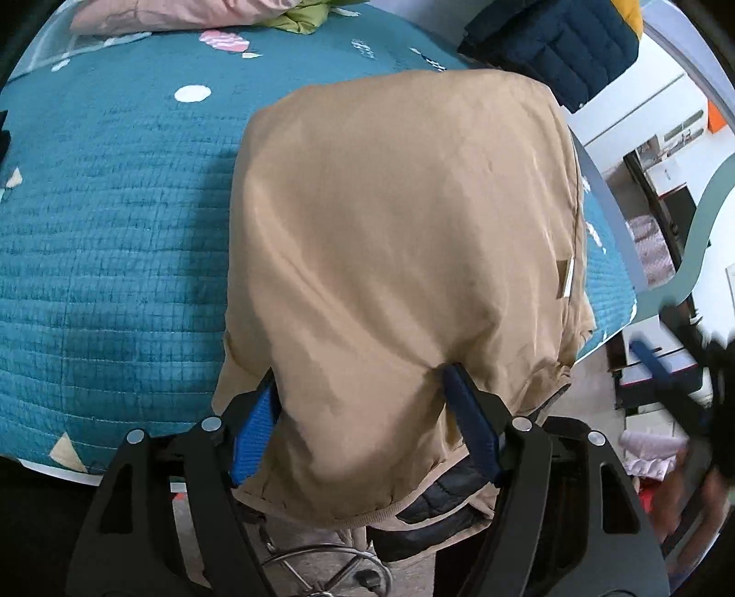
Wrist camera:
depth from camera for pixel (x=398, y=444)
Give it in mm. Number only.
104

Say which is more distant from the camera: pixel (x=501, y=177) or pixel (x=213, y=253).
pixel (x=213, y=253)

Of the two, pixel (x=201, y=311) and pixel (x=484, y=196), which one is farther back?
pixel (x=201, y=311)

What's the spatial distance between pixel (x=435, y=454) and pixel (x=484, y=196) (mm)? Number only.
117

